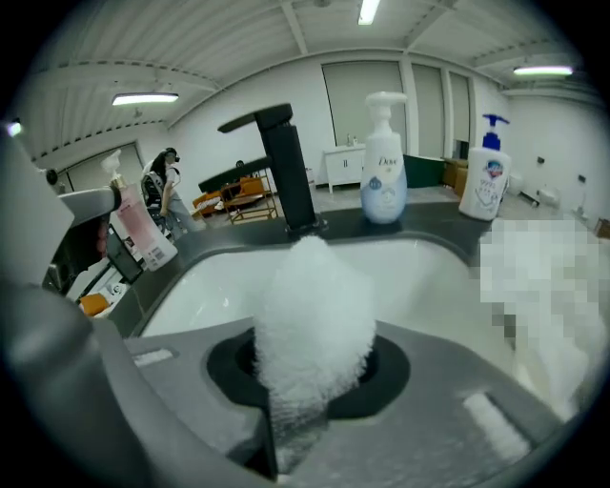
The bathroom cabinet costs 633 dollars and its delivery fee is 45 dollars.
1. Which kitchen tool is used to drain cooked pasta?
A colander
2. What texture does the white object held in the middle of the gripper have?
Fluffy and fuzzy
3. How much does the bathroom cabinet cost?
The bathroom cabinet costs 633 dollars.
4. Pick the nearer of the surface at column 352, row 132 and the black faucet at pixel column 285, row 168.
In the depth comparison of the surface at column 352, row 132 and the black faucet at pixel column 285, row 168, the closer one is the black faucet at pixel column 285, row 168.
5. The surface at column 426, row 258 — depth?
The camera sees the surface at column 426, row 258 at a depth of 16.3 centimeters.
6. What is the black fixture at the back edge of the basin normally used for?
Running water into the sink
7. I wonder if the surface at column 237, row 353 is further away from the camera than the surface at column 221, row 165.
No.
8. Does the surface at column 180, row 310 appear deeper in the image than the surface at column 416, row 176?
No.
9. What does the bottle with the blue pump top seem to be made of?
It seems to be made of plastic.
